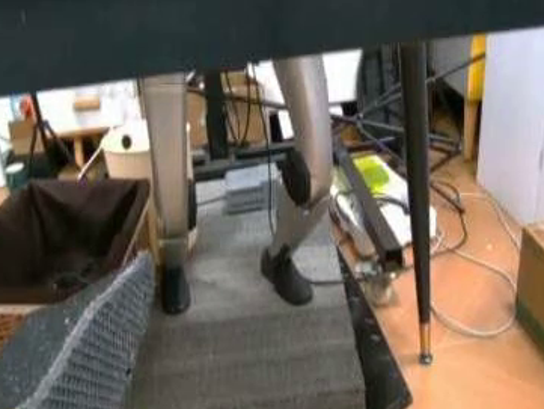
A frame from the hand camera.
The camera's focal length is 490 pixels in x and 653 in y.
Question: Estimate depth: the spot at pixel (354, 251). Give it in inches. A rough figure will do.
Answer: about 63 inches

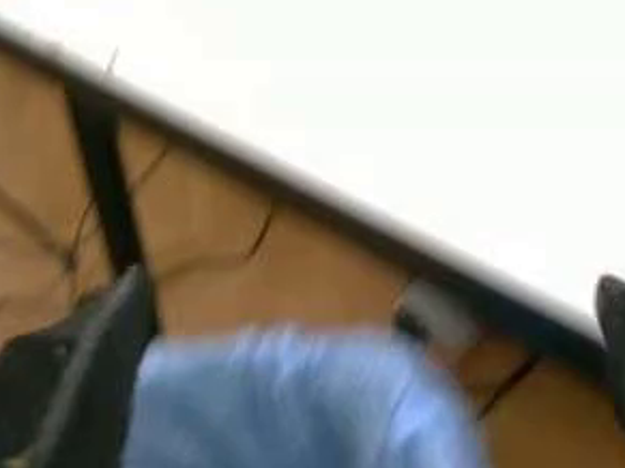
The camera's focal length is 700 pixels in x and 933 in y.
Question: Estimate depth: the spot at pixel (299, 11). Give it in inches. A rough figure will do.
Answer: about 17 inches

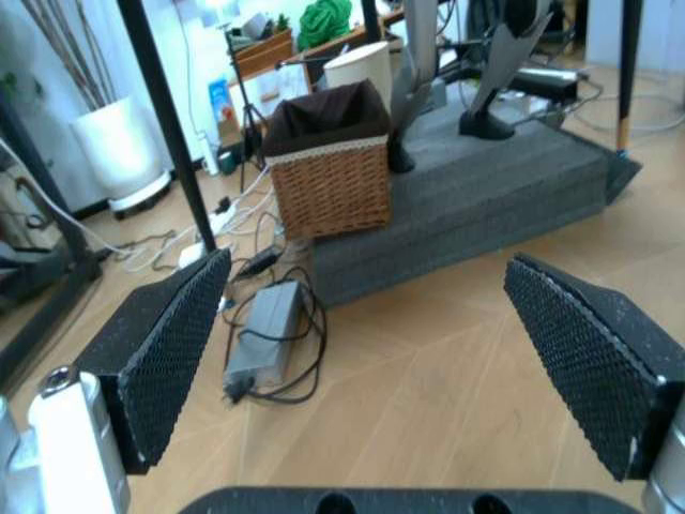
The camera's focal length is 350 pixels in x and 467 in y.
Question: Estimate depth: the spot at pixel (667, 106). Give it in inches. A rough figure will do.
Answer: about 47 inches

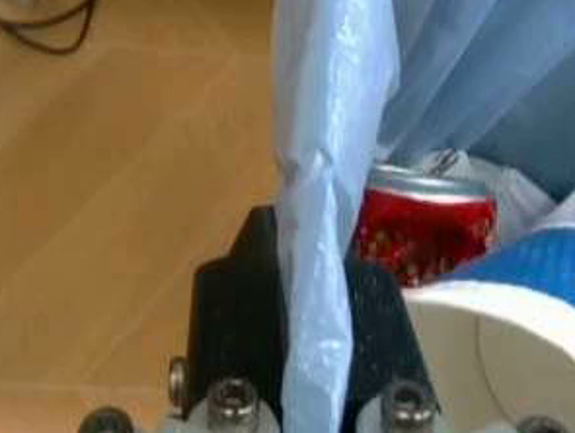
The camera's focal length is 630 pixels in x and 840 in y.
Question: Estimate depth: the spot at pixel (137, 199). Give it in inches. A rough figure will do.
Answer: about 34 inches

